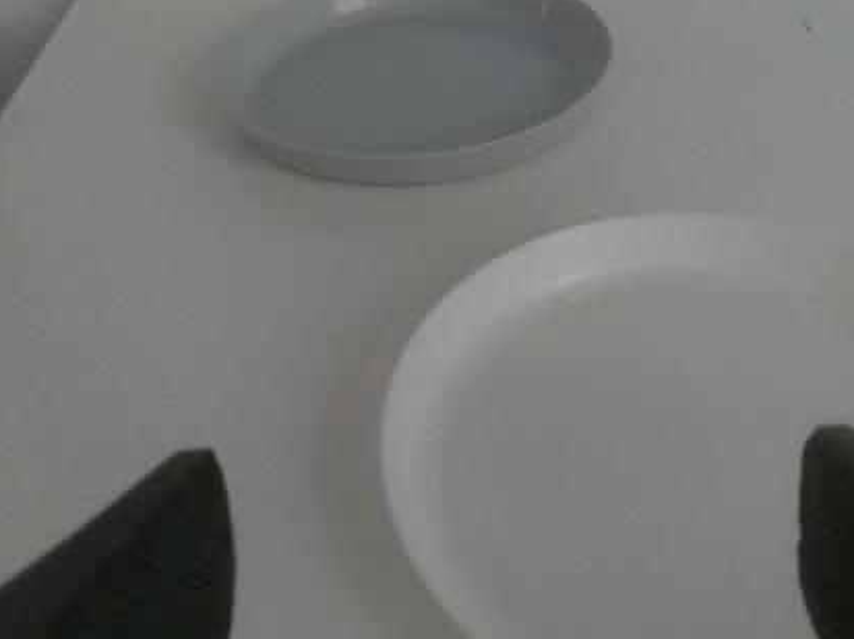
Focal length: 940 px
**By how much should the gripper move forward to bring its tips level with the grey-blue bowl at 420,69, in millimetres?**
391 millimetres

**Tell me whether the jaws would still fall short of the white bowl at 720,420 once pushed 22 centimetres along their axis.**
Nope

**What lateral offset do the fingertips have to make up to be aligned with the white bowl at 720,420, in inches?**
2.7 inches right

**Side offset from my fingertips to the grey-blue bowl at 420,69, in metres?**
0.040 metres left

